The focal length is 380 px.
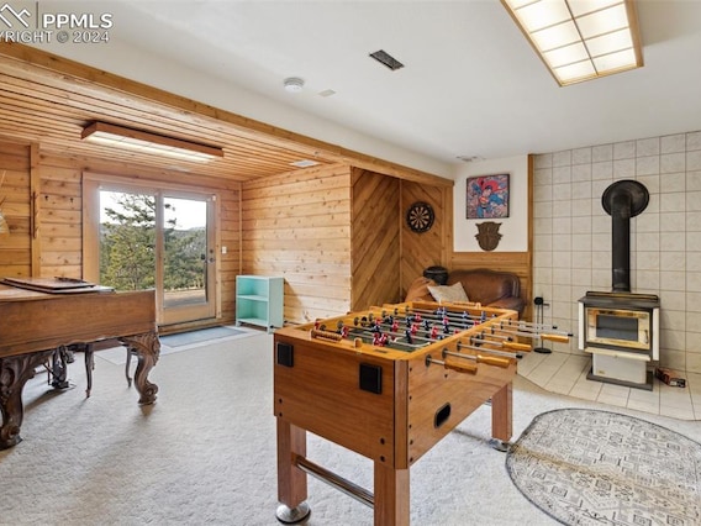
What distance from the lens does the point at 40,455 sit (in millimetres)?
2243

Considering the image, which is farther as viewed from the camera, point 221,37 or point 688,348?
point 688,348

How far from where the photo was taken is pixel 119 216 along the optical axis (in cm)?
510

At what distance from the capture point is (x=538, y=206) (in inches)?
184

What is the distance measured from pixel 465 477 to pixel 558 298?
323 centimetres

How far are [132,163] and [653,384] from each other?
6.32m

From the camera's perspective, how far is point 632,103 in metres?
2.98

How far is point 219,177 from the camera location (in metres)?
6.01

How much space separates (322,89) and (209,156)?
211 centimetres

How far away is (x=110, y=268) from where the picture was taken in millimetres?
5001

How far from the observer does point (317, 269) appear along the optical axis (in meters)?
5.33

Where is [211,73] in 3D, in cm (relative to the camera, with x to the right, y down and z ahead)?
(-91, -124, 250)

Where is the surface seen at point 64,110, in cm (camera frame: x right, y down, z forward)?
(-236, -126, 316)

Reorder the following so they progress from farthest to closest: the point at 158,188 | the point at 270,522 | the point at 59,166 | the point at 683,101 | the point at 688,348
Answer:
the point at 158,188, the point at 59,166, the point at 688,348, the point at 683,101, the point at 270,522

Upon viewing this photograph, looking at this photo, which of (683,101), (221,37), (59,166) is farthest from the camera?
(59,166)

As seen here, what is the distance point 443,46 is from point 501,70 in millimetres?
539

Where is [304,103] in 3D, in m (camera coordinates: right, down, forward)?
(-0.36, -1.26, 3.00)

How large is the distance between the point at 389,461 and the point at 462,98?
2.57 meters

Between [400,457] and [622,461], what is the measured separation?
65.0 inches

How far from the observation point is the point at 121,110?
123 inches

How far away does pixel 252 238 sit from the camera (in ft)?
20.7

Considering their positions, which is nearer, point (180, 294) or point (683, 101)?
point (683, 101)

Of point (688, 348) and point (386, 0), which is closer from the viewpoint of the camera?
point (386, 0)
